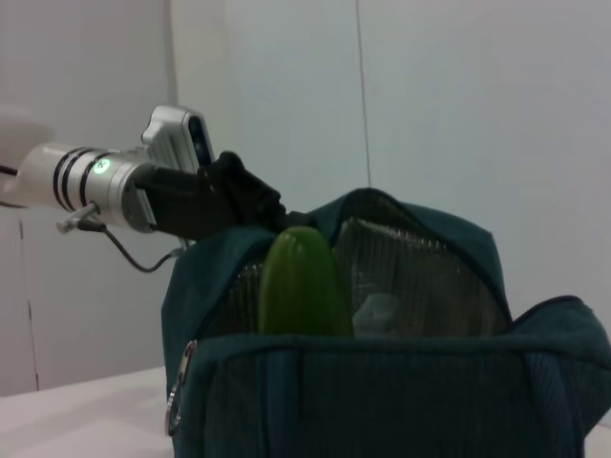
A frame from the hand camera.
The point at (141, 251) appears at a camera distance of 4.5 feet.
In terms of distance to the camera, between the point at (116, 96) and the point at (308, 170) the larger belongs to the point at (116, 96).
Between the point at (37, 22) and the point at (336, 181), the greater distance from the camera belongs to the point at (37, 22).
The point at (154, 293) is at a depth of 4.5 feet.
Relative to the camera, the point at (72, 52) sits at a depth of 4.3 feet.
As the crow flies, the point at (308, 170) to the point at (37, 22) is 2.6 feet.
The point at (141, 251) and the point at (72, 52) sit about 1.5 feet from each other.
